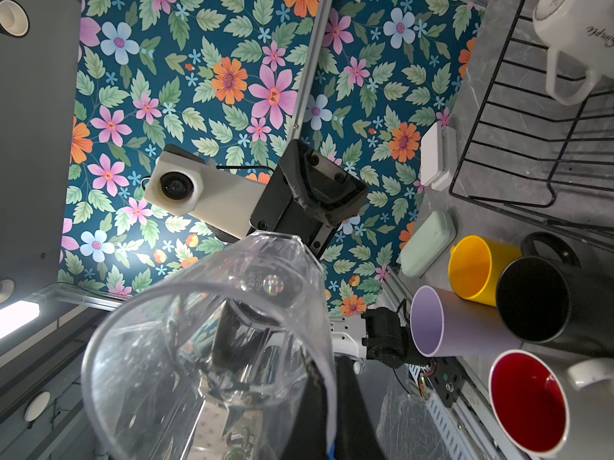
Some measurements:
How far is the white ceramic mug at (597, 35) to the surface at (345, 211)?

30.3 cm

What's the depth of the white ceramic mug at (597, 35) in this frame?

21.5 cm

Could you estimate how far the surface at (363, 384) is from the camera?

76.2 cm

